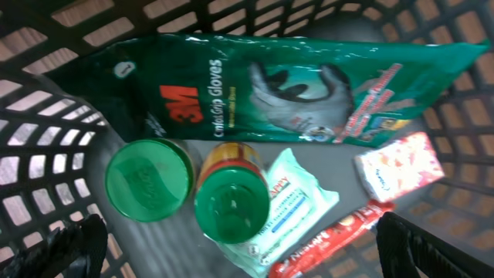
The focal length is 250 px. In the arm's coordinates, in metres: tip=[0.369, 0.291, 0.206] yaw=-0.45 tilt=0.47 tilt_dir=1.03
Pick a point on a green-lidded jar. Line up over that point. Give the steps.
Green-lidded jar: pixel (232, 196)
Going straight down, the gripper lands at: (242, 200)
Gap right in the image ≈ -0.006 m
Gap up in the image ≈ 0.003 m
Image right, in the arm's axes = (cos(yaw), sin(yaw)) = (cos(-0.45), sin(-0.45)) = (0.900, -0.435)
Image up, in the arm's axes = (-sin(yaw), cos(yaw)) = (0.435, 0.900)
Move = gap right * image right + gap up * image up = -0.006 * (0.900, -0.435) + 0.003 * (0.435, 0.900) = (-0.004, 0.005) m
Goal = tip + move = (0.369, 0.291) + (-0.004, 0.005) = (0.365, 0.296) m
Length of the move = sqrt((-0.004)^2 + 0.005^2) = 0.006 m
Already lined up (within 0.02 m)? 0.006 < 0.02, so yes
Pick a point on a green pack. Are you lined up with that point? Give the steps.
Green pack: pixel (206, 87)
Going straight down, the gripper lands at: (242, 200)
Gap right in the image ≈ -0.027 m
Gap up in the image ≈ 0.075 m
Image right, in the arm's axes = (cos(yaw), sin(yaw)) = (cos(-0.45), sin(-0.45)) = (0.900, -0.435)
Image up, in the arm's axes = (-sin(yaw), cos(yaw)) = (0.435, 0.900)
Move = gap right * image right + gap up * image up = -0.027 * (0.900, -0.435) + 0.075 * (0.435, 0.900) = (0.008, 0.079) m
Goal = tip + move = (0.369, 0.291) + (0.008, 0.079) = (0.377, 0.370) m
Length of the move = sqrt(0.008^2 + 0.079^2) = 0.079 m
Lined up (within 0.02 m)? 0.079 >= 0.02, so no
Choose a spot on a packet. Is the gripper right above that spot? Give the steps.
Packet: pixel (302, 201)
Going straight down, the gripper lands at: (242, 200)
Gap right in the image ≈ 0.065 m
Gap up in the image ≈ -0.027 m
Image right, in the arm's axes = (cos(yaw), sin(yaw)) = (cos(-0.45), sin(-0.45)) = (0.900, -0.435)
Image up, in the arm's axes = (-sin(yaw), cos(yaw)) = (0.435, 0.900)
Move = gap right * image right + gap up * image up = 0.065 * (0.900, -0.435) + (-0.027) * (0.435, 0.900) = (0.047, -0.053) m
Goal = tip + move = (0.369, 0.291) + (0.047, -0.053) = (0.416, 0.238) m
Length of the move = sqrt(0.047^2 + (-0.053)^2) = 0.071 m
Lined up (within 0.02 m)? 0.071 >= 0.02, so no
